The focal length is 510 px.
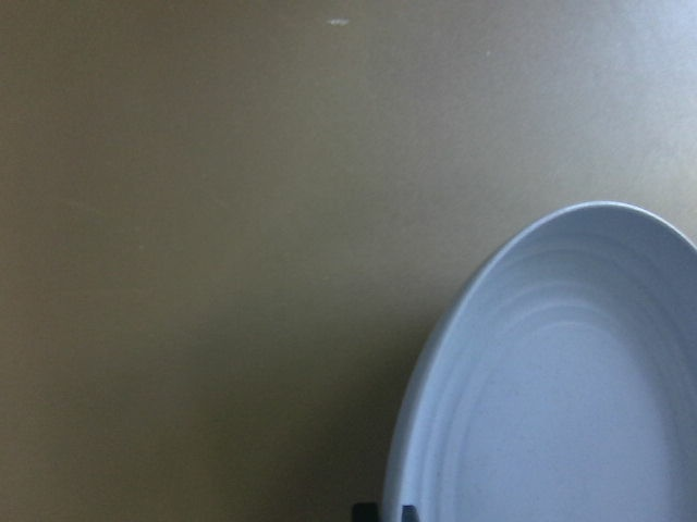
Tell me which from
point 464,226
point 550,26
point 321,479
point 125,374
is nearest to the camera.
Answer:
point 125,374

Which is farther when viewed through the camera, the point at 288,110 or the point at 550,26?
the point at 550,26

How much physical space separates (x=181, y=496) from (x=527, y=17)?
0.258m

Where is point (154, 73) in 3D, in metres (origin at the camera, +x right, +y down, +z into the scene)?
(-0.068, -0.066, 0.176)

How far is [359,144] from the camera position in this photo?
0.205m

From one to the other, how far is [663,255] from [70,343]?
23.0 centimetres

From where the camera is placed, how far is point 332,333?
190 millimetres

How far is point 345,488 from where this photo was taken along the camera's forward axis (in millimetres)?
186

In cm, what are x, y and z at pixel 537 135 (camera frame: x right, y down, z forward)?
(9.1, -6.2, 24.4)

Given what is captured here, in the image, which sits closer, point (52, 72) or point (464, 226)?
point (52, 72)

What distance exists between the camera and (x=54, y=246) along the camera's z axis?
6.23 inches

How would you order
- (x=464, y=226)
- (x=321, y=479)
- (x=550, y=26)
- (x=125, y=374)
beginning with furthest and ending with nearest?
(x=550, y=26), (x=464, y=226), (x=321, y=479), (x=125, y=374)

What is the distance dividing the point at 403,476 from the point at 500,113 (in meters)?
0.168

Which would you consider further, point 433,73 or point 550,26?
point 550,26

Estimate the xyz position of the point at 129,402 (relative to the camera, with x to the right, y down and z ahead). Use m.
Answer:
(-0.070, 0.044, 0.162)

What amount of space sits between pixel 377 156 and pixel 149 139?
0.285ft

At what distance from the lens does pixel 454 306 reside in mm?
168

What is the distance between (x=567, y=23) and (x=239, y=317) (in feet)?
0.736

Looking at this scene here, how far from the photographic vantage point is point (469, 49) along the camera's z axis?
9.17 inches

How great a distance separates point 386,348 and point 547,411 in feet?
0.228

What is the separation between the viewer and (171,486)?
164mm

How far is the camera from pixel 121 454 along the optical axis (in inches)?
6.28

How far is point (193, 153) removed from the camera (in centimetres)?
17.8
